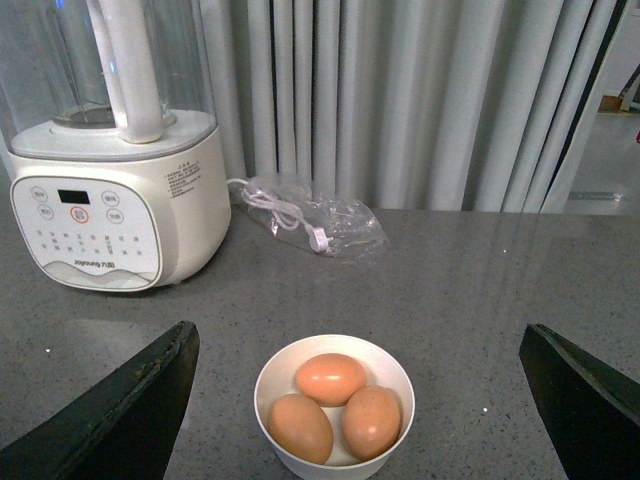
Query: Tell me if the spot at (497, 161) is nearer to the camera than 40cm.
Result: No.
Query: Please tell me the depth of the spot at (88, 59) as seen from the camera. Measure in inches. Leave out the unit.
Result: 15.1
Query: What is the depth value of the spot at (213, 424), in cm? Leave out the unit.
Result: 32.1
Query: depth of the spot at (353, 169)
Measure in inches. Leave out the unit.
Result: 25.7
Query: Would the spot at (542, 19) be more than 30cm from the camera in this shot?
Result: Yes.
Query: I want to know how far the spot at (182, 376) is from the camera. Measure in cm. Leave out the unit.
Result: 9.1
